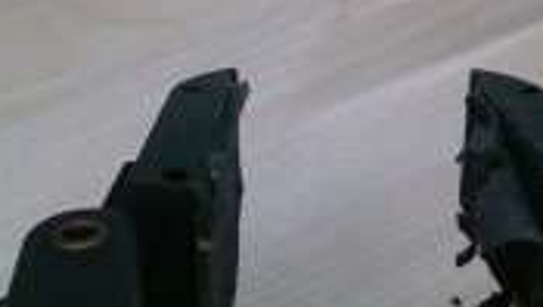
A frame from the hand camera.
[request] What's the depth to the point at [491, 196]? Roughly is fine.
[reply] 3 in
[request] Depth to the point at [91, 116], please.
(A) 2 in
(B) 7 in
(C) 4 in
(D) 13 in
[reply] (B) 7 in
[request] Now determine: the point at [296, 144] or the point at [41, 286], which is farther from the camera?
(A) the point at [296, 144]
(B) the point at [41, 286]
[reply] (A) the point at [296, 144]
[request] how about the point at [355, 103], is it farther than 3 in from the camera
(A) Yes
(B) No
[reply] (A) Yes
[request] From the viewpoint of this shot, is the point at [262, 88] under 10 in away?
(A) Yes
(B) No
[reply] (A) Yes
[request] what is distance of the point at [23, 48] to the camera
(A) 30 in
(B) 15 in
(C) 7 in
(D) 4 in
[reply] (C) 7 in
